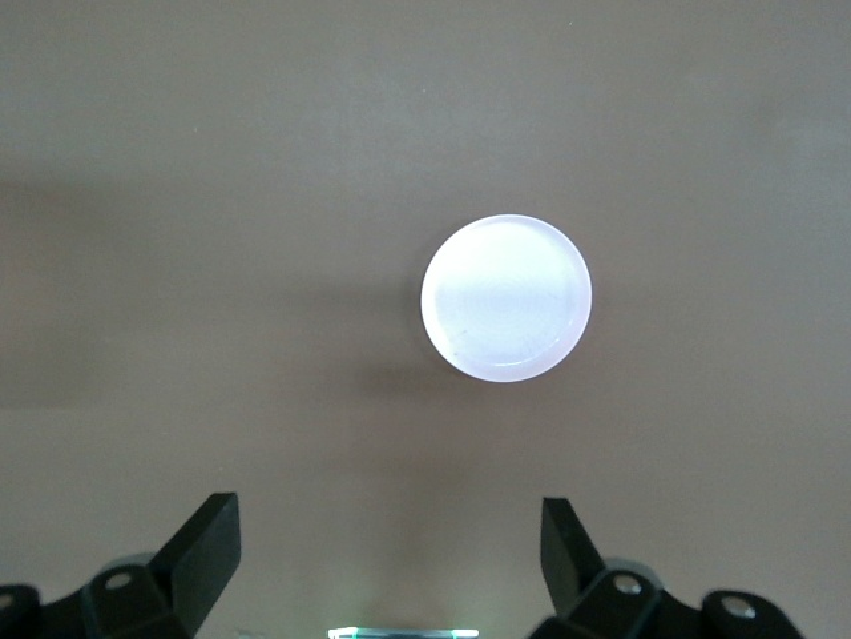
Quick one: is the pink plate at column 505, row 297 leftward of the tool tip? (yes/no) No
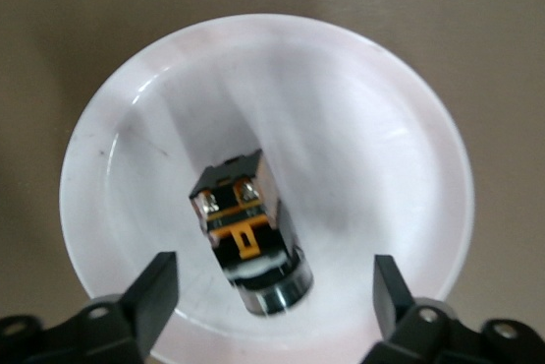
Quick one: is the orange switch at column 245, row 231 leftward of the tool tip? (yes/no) Yes
